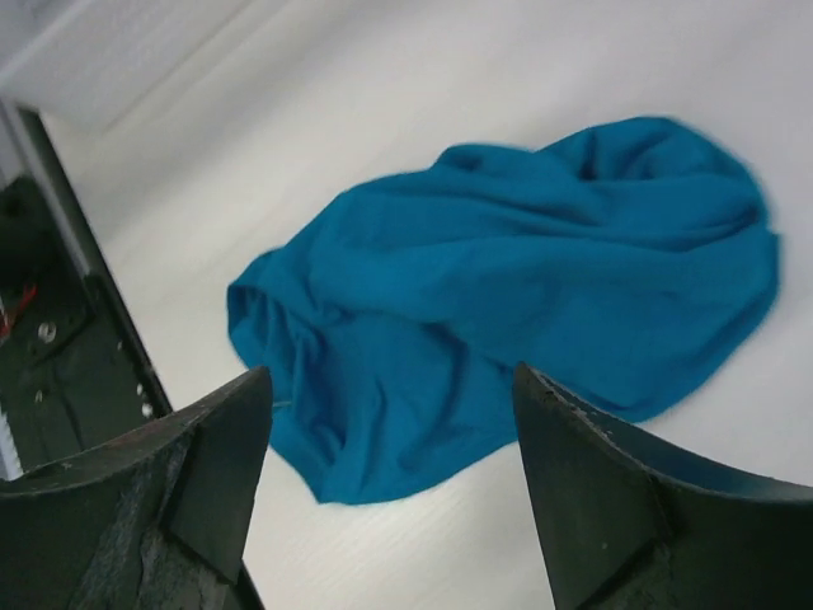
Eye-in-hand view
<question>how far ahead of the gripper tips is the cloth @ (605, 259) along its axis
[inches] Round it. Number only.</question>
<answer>4</answer>
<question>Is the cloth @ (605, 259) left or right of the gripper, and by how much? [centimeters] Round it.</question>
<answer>right: 10</answer>
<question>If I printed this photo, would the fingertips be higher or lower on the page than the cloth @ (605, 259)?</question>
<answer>lower</answer>
